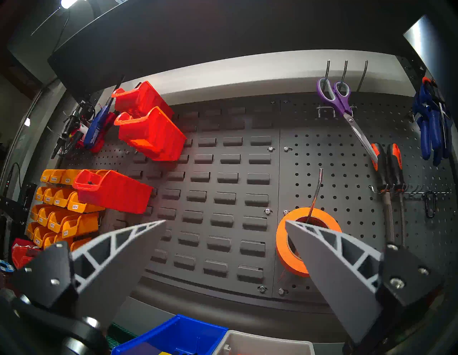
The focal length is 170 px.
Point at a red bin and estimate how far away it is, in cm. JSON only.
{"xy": [110, 190], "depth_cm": 33.7}
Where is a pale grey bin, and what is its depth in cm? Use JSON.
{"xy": [236, 343], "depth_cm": 25.8}
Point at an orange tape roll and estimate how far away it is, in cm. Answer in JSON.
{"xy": [320, 218], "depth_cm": 29.6}
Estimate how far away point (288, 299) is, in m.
0.297
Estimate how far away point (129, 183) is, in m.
0.383
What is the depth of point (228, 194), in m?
0.404
